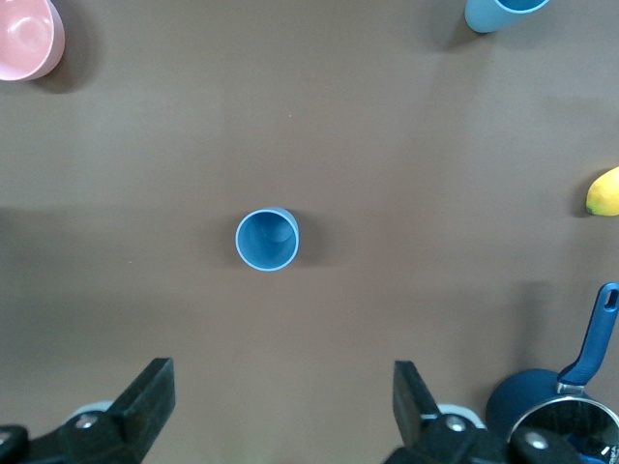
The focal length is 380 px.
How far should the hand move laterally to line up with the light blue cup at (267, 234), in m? 0.053m left or so.
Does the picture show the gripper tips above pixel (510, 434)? Yes.
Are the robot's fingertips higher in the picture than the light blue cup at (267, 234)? No.
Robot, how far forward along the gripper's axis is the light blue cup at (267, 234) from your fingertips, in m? 0.412m ahead.
